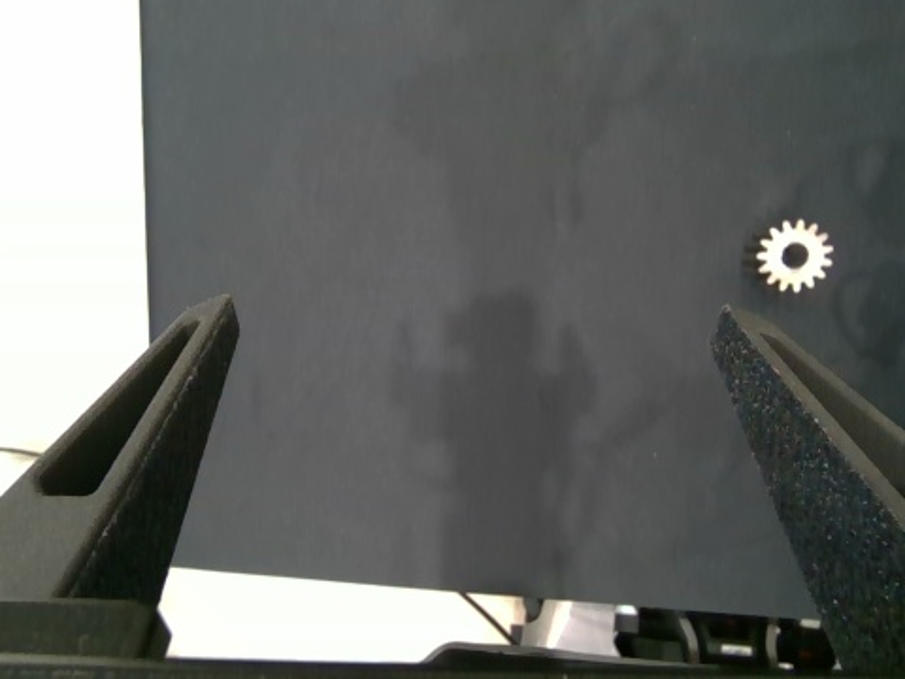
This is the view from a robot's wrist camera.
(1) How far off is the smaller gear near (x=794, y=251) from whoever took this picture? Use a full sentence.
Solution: From the lens, the smaller gear near (x=794, y=251) is about 36.9 centimetres away.
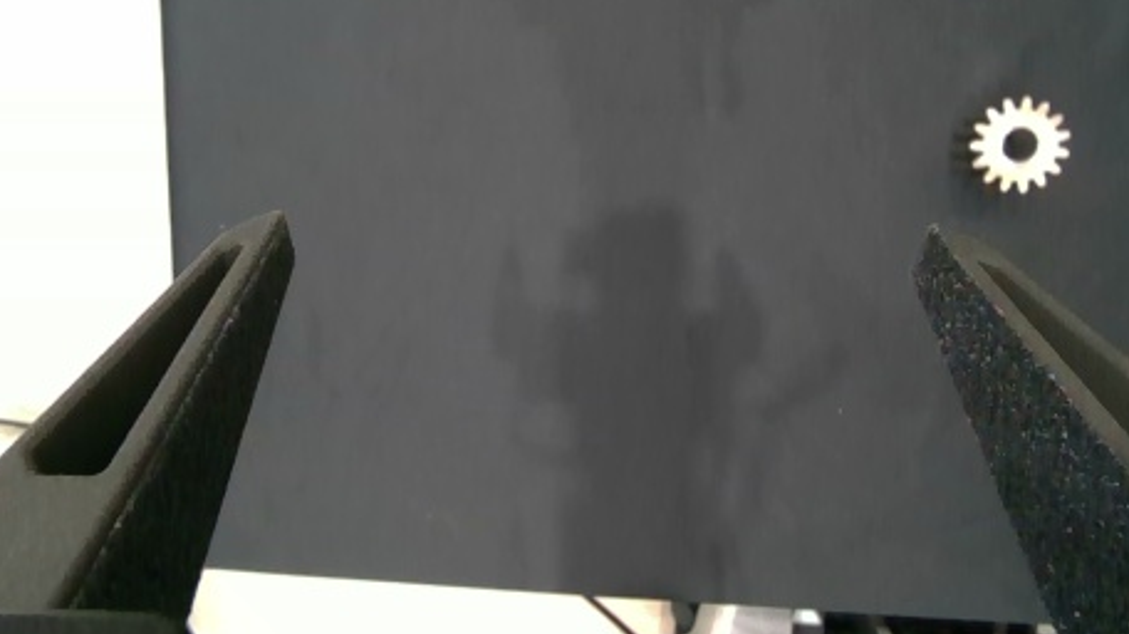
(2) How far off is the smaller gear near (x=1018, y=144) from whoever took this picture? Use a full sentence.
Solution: From the lens, the smaller gear near (x=1018, y=144) is about 36.7 centimetres away.
